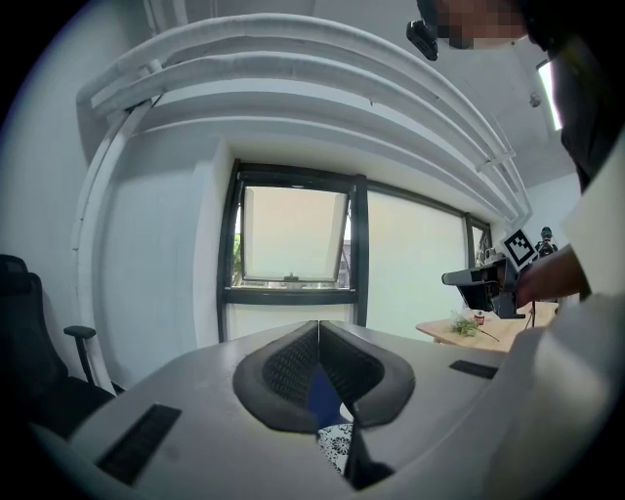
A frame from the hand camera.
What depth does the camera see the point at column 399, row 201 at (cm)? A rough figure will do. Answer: 112cm
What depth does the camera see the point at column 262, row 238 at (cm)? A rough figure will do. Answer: 105cm
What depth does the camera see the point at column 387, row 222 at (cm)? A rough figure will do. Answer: 108cm
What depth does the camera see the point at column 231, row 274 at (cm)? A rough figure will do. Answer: 84cm
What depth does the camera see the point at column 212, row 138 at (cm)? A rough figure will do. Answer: 56cm
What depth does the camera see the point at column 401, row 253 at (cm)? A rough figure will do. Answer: 109cm
